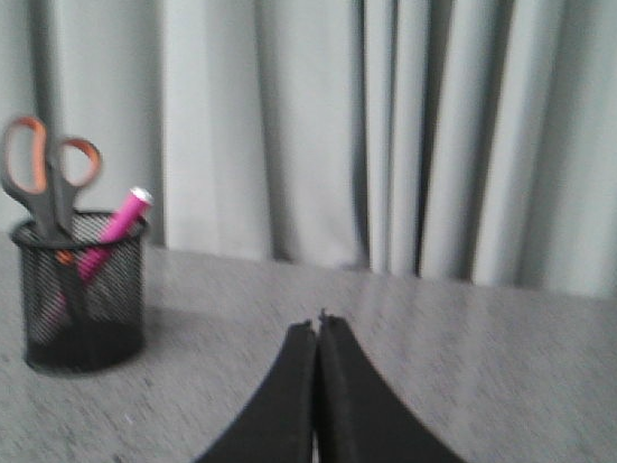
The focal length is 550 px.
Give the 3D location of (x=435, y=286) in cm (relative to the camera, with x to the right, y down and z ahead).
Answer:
(13.4, 5.8, 58.1)

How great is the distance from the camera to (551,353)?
454 mm

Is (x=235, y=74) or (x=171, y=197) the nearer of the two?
(x=235, y=74)

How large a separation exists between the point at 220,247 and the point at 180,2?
268 mm

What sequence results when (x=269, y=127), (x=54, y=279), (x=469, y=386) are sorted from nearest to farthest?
(x=54, y=279)
(x=469, y=386)
(x=269, y=127)

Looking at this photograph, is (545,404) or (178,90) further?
(178,90)

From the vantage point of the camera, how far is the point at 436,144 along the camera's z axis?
0.599 metres

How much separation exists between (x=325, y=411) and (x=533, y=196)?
0.575 meters

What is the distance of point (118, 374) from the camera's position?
38.9cm

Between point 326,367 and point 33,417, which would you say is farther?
point 33,417

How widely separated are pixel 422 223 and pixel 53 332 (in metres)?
0.399

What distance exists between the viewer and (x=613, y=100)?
1.798 feet

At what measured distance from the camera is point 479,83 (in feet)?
1.859

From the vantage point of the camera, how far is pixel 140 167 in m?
0.652

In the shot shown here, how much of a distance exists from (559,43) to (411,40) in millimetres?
154

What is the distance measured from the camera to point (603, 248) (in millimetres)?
582

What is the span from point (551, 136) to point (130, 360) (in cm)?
47.2

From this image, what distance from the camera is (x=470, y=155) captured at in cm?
59.4

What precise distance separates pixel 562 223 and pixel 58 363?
510mm

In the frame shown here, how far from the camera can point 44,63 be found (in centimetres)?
65.2

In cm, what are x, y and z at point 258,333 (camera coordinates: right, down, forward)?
(-4.2, 8.5, 46.3)

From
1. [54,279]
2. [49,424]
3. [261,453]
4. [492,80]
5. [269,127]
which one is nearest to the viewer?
[261,453]

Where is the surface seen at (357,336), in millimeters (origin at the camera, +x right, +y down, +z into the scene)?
(42, 89, 466)
